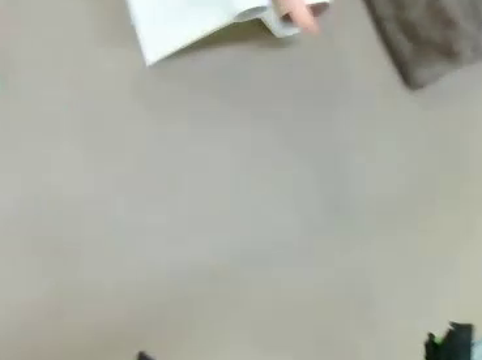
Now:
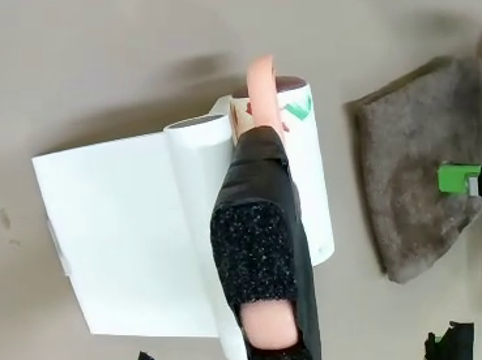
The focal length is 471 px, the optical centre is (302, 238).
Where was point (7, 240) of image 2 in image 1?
out of view
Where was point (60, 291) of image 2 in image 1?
[130, 28]
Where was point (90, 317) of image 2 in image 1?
[150, 44]
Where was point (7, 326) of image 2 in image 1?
[87, 46]
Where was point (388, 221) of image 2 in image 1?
[394, 25]
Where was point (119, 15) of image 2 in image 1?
out of view
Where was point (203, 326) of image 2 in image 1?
[225, 9]
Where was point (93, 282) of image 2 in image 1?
[153, 12]
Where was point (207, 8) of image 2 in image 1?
out of view
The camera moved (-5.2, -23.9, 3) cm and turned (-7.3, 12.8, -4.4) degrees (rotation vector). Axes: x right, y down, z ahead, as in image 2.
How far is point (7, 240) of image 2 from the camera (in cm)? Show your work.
Same point in image 1: out of view, so can't triangulate
Depth ~ 20.7 cm
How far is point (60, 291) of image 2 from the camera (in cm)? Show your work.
Same point in image 1: (130, 28)
Lens distortion: too large to triangulate
Depth ~ 23.1 cm
